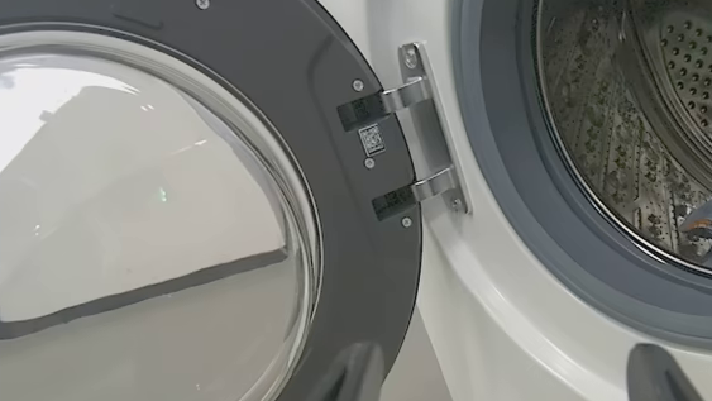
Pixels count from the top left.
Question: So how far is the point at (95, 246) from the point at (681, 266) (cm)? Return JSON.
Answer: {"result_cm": 40.2}

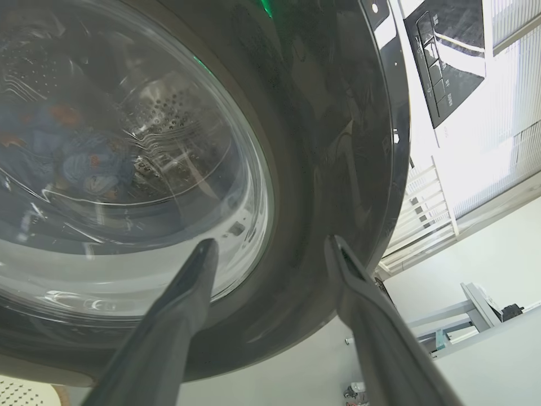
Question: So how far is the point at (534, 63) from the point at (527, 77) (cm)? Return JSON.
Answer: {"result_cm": 8.0}

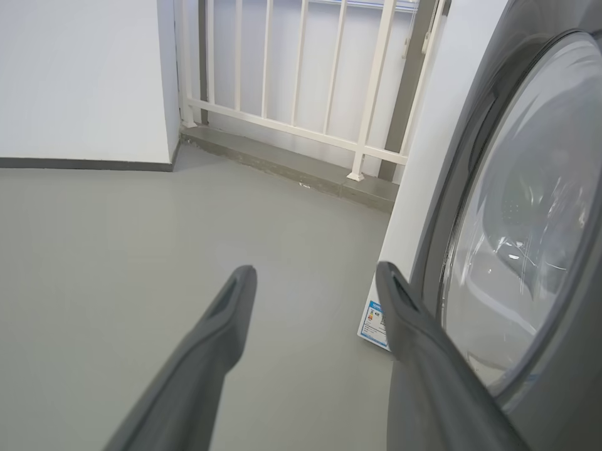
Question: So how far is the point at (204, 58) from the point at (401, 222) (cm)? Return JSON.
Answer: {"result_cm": 128.8}

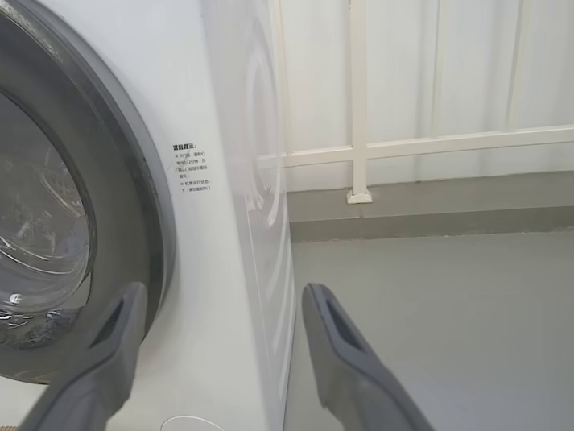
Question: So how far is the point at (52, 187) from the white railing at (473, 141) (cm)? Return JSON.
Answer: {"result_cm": 103.4}

